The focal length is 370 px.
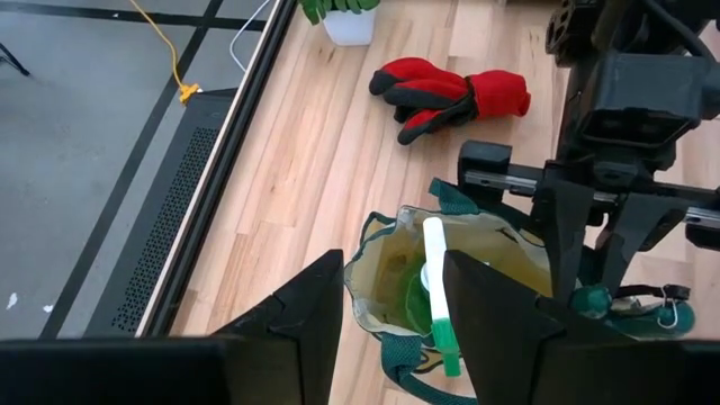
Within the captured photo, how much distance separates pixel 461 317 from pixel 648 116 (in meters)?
0.16

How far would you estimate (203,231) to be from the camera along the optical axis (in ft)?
1.45

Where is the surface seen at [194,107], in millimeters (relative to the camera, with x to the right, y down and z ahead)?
(-340, -198, 727)

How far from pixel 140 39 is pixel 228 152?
1.78 m

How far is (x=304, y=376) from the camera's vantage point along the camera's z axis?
6.5 centimetres

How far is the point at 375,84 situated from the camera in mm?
459

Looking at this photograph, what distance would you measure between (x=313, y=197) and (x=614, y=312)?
322 mm

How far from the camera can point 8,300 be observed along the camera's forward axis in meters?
1.38

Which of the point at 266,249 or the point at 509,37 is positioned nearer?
the point at 266,249

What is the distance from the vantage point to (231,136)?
1.573 feet

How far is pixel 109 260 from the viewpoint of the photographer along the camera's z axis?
1377mm

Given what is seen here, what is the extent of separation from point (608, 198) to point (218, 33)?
1.89 m

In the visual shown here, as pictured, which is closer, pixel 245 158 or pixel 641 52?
pixel 641 52

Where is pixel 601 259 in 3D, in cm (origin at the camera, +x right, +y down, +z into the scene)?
(13.8, 3.1, 20.9)

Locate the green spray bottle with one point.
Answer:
(437,295)

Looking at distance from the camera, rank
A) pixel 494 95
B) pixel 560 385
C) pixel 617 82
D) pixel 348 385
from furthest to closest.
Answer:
pixel 494 95 → pixel 348 385 → pixel 617 82 → pixel 560 385

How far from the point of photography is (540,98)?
449 mm

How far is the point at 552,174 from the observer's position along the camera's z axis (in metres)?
0.23
